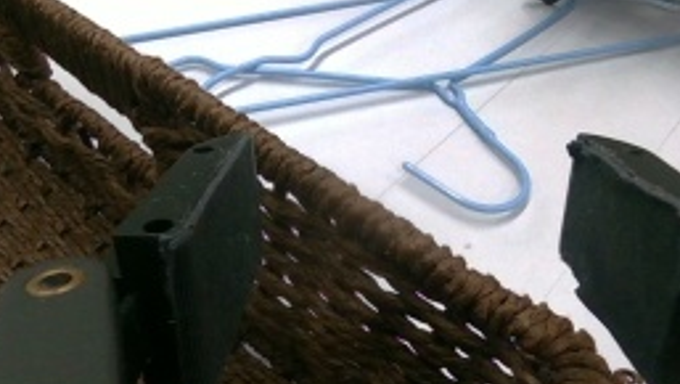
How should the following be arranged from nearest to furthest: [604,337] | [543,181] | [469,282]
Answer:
1. [469,282]
2. [604,337]
3. [543,181]

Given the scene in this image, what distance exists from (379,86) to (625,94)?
14.8 centimetres

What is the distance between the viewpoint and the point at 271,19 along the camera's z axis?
1.252 feet

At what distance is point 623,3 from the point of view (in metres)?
0.401

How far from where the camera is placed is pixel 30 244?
262 millimetres

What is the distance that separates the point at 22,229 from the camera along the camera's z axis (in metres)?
0.267

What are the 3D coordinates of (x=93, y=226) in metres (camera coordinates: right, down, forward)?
(-0.112, 0.016, 0.269)

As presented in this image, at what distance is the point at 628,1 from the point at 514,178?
205 mm

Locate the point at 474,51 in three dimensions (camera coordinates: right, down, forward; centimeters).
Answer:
(8.6, -8.8, 36.4)

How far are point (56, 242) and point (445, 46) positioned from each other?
0.248m

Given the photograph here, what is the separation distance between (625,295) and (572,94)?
27.5 cm

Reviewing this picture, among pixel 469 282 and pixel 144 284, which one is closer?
pixel 144 284

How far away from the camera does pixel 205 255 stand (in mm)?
86

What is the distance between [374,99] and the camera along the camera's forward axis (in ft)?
1.091

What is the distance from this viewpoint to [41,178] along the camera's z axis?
28.8 centimetres

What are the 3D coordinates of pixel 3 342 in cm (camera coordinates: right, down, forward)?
(-3.8, 1.7, 6.6)

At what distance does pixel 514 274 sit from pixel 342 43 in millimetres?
187

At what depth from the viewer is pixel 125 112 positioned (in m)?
0.192

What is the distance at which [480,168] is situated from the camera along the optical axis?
299 mm

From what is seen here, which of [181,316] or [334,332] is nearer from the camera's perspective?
[181,316]

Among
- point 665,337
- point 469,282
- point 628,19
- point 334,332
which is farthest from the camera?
point 628,19
